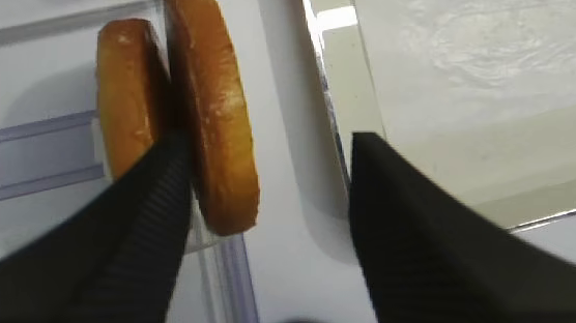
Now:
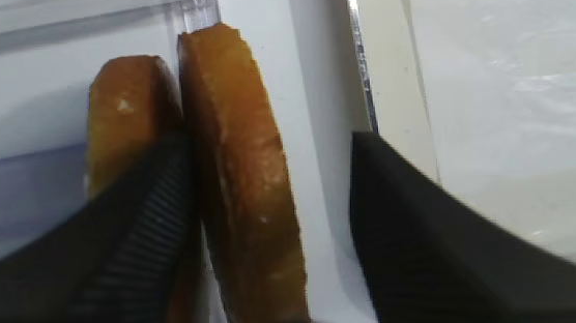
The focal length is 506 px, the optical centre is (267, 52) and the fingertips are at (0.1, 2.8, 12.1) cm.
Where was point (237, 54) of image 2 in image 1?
out of view
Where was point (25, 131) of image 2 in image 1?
[40, 104]
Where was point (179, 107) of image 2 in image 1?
[166, 64]
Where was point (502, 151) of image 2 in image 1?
[436, 111]
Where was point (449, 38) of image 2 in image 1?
[386, 20]
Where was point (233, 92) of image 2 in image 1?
[201, 18]
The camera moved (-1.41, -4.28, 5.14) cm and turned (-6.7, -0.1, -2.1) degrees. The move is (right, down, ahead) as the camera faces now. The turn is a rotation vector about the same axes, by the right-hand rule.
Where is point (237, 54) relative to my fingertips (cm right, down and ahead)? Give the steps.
In image 1: out of view, so can't triangulate
Estimated depth ≈ 13.1 cm
Right of the camera = (x - centre x) * depth / focal length = (237 - 267) * 13.1 / 506 = -0.8 cm
Down from the camera = (y - centre y) * depth / focal length = (54 - 52) * 13.1 / 506 = 0.1 cm
Offset = (right, down, depth) - fingertips = (-0.8, 0.1, 13.1) - (0.1, 2.8, 12.1) = (-0.9, -2.7, 1.0) cm
Between the fingers? no
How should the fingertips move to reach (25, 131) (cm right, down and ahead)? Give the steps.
In image 1: (40, 104)
Lens distortion: small
Without the rotation = (40, 104) rotated by (6.7, 0.1, 2.1) degrees = (41, 36)
Shift in y = 36 - 131 = -95 px
Pixels from centre = 36 - 52 = -16 px
Depth = (focal length * move down - pixels from centre * move ahead) / shift = (506 * (-4.28) - (-16) * 5.14) / (-95) = (-2165.68 - (-82.24)) / (-95) = -2083.44 / (-95) = 21.9 cm
Right of the camera = (x - centre x) * depth / focal length = (25 - 267) * 21.9 / 506 = -10.5 cm
Down from the camera = (y - centre y) * depth / focal length = (131 - 52) * 21.9 / 506 = 3.4 cm
Offset = (right, down, depth) - fingertips = (-10.5, 3.4, 21.9) - (0.1, 2.8, 12.1) = (-10.6, 0.6, 9.8) cm
Between the fingers? no
